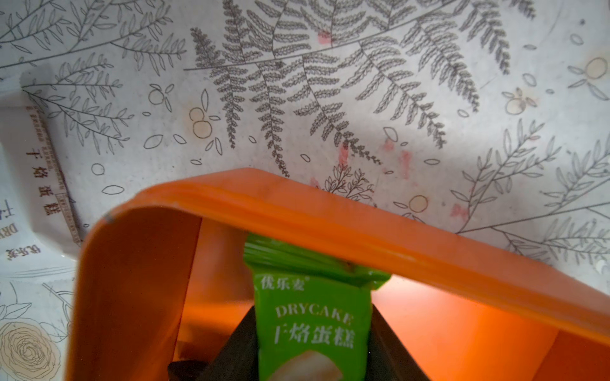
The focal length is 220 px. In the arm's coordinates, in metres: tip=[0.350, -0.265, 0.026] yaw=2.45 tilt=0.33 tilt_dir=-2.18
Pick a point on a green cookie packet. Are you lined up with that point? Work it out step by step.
Green cookie packet: at (313, 329)
Going straight down, the gripper lands at: (308, 313)
Offset right in the image ≈ 0.003 m
Offset up in the image ≈ 0.013 m (as if seen from straight overhead; perspective puts the point's pixel below the landing spot)
Image right, in the arm's axes = (cos(yaw), sin(yaw)) = (cos(2.45), sin(2.45)) = (-0.770, 0.638)
Image up, in the arm's axes = (-sin(yaw), cos(yaw)) = (-0.638, -0.770)
Move = offset right × image right + offset up × image up = 0.003 × (-0.770, 0.638) + 0.013 × (-0.638, -0.770) = (-0.011, -0.008) m
Goal = tip + move = (0.350, -0.265) + (-0.011, -0.008) = (0.339, -0.273) m
Distance to move = √((-0.011)² + (-0.008)²) = 0.014 m
Lined up (within 0.02 m)? 0.014 < 0.02, so yes
